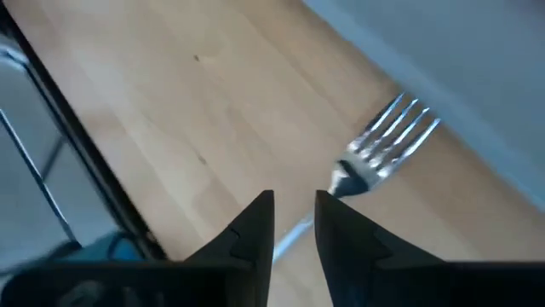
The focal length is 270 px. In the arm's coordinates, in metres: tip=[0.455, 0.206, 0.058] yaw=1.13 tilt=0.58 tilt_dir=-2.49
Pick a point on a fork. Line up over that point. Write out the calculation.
Fork: pixel (387, 140)
Spot straight below the gripper: (341, 175)
Error right in the picture ≈ 0.024 m
Error up in the picture ≈ 0.021 m
Picture right, in the arm's axes = (cos(yaw), sin(yaw)) = (cos(1.13), sin(1.13)) = (0.427, 0.904)
Picture up, in the arm's axes = (-sin(yaw), cos(yaw)) = (-0.904, 0.427)
Move = error right * picture right + error up * picture up = 0.024 * (0.427, 0.904) + 0.021 * (-0.904, 0.427) = (-0.009, 0.031) m
Goal = tip + move = (0.455, 0.206) + (-0.009, 0.031) = (0.446, 0.237) m
Length of the move = sqrt((-0.009)^2 + 0.031^2) = 0.032 m
Lined up before the move (within 0.02 m)? 0.032 >= 0.02, so no
